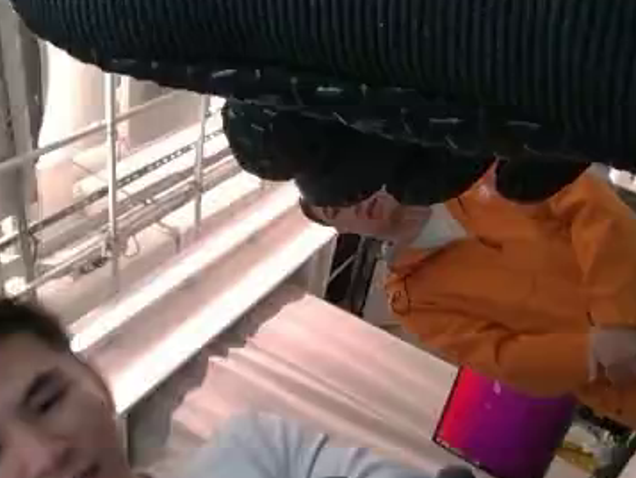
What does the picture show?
A tilted indoor view shows a person in an orange jacket, part of another person's face at the lower left, metal rails and pale shelf-like surfaces, and a dark ribbed object across the top.
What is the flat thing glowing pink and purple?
It looks like a screen.
How far back from the lens is point x=585, y=296, in cm? Return JSON.
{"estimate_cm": 119.3}
Give me the direct distance from point x=510, y=370 to point x=203, y=13. Report lengths in cm. Return JSON.
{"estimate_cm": 125.0}
Point x=496, y=273 closer than the point seen at x=522, y=9? Return JSON.
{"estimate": false}
